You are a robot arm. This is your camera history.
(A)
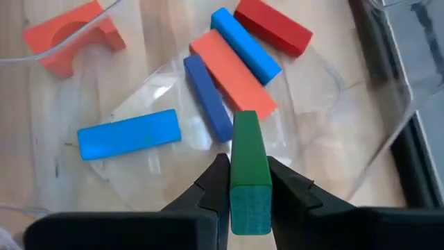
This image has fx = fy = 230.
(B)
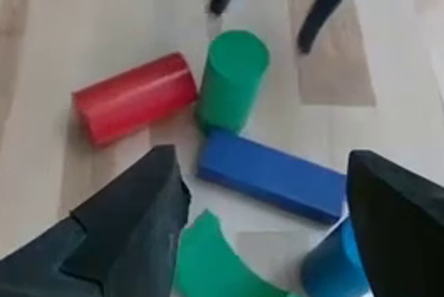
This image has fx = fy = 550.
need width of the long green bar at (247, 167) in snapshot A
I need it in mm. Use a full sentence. The physical width of the long green bar at (247, 167) in snapshot A comes out to 14 mm.
